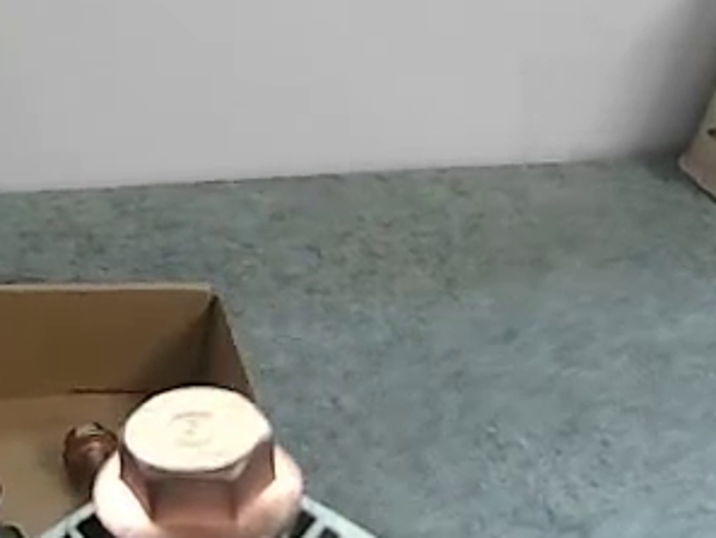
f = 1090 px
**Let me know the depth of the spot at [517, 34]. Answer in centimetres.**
60.4 centimetres

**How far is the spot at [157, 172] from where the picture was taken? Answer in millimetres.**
551 millimetres

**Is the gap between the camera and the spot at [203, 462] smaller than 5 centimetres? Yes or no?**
No

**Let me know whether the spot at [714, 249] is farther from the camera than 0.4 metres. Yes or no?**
Yes

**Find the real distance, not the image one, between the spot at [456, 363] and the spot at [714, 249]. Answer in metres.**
0.210 metres

